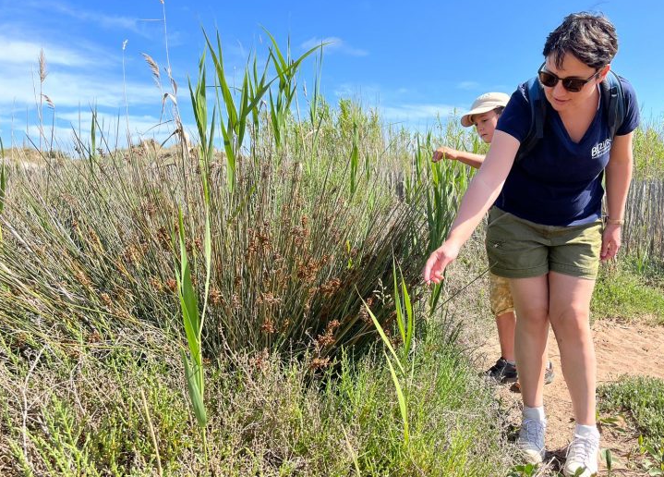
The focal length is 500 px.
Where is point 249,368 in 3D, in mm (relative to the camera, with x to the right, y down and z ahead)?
(-302, 477, 1860)

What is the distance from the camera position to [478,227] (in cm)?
536

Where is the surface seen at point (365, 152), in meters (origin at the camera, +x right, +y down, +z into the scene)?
(0.21, -0.53, 3.08)

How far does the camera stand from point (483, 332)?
389cm

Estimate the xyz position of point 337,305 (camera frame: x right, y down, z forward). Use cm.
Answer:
(3, 31, 231)

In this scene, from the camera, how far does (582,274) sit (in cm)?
210

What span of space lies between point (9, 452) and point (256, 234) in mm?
1071

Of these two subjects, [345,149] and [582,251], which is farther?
[345,149]

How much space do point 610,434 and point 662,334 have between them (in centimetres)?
241

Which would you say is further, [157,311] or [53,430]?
[157,311]

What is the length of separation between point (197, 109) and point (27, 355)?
116 centimetres

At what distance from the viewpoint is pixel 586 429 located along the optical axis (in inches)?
84.8

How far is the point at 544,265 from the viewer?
2160 mm

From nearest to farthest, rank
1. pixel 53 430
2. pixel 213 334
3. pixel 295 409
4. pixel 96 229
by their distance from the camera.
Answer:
pixel 53 430
pixel 295 409
pixel 213 334
pixel 96 229

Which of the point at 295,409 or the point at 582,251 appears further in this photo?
the point at 582,251

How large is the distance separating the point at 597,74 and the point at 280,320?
1573 millimetres

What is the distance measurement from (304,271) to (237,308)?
0.31 meters

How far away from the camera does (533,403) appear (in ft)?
7.44

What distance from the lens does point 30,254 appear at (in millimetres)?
2327

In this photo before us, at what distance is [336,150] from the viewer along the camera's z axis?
3135 mm

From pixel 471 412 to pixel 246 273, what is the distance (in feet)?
3.71

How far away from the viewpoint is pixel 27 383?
1.57 metres

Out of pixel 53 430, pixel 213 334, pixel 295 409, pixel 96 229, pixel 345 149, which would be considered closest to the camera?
pixel 53 430
